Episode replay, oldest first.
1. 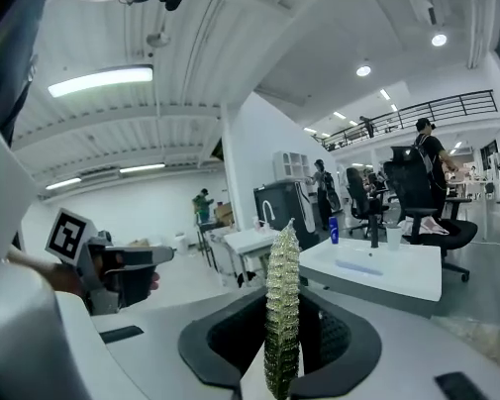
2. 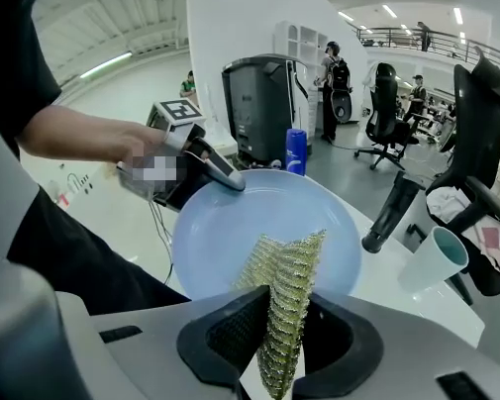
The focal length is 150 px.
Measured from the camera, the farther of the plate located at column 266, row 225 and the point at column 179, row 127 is the plate located at column 266, row 225.
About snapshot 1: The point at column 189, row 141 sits 3.72 m from the camera.
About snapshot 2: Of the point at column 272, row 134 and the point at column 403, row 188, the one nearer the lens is the point at column 403, row 188.
